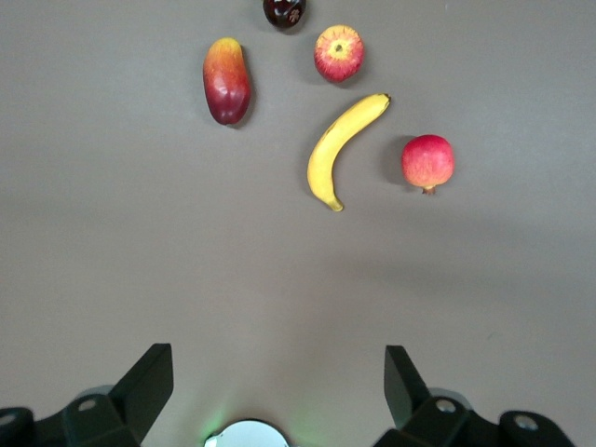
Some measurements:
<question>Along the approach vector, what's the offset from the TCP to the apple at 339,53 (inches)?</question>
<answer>About 13.8 in along the axis.</answer>
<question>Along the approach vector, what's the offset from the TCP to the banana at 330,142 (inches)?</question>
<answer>About 15.4 in along the axis.</answer>
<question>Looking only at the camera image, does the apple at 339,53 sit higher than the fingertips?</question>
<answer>Yes.</answer>
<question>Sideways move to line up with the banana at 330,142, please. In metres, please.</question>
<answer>Roughly 0.053 m right for the banana at 330,142.</answer>
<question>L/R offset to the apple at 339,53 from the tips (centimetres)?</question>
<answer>It's 6.2 cm right.</answer>
